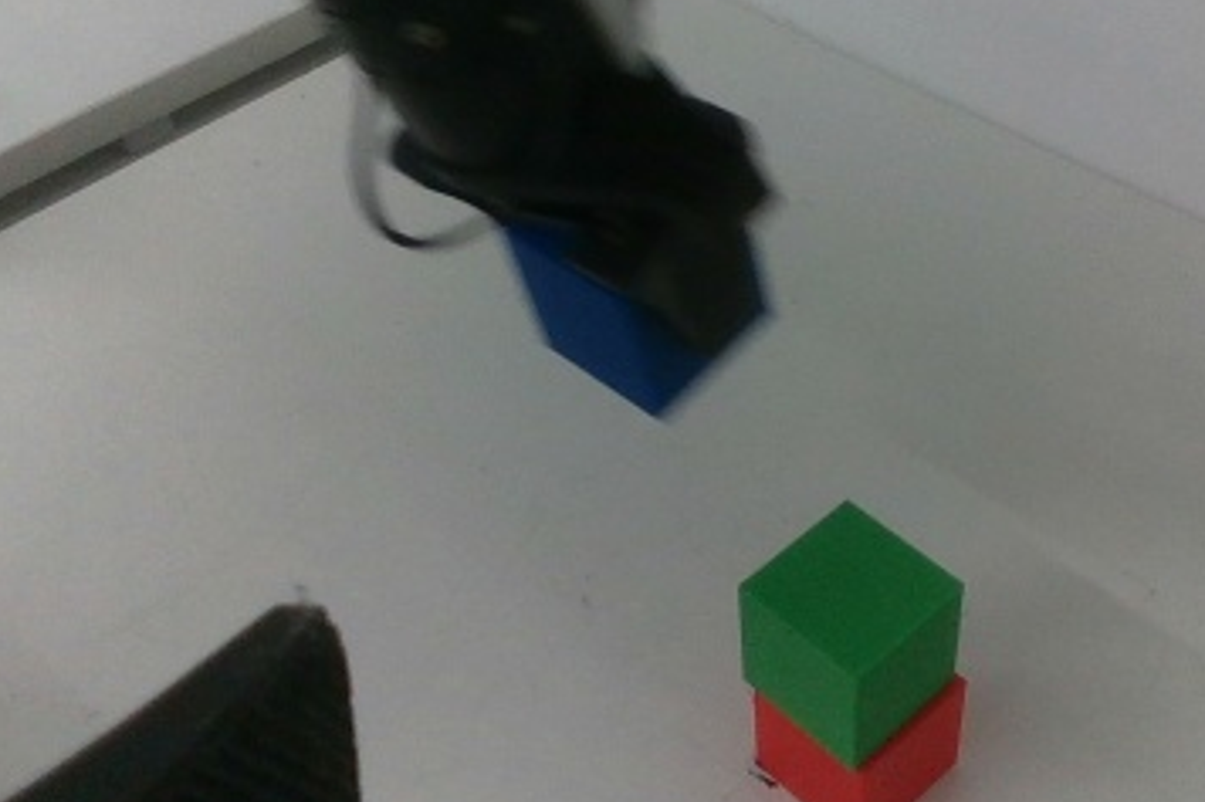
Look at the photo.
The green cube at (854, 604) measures 6.5 centimetres across.
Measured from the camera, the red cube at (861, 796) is 48.4 centimetres away.
